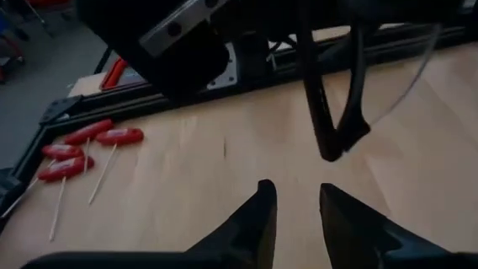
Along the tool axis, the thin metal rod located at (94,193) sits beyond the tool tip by 9 inches.
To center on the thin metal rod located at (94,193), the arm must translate left.
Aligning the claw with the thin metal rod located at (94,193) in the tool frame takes 10 inches to the left and 5 inches down.
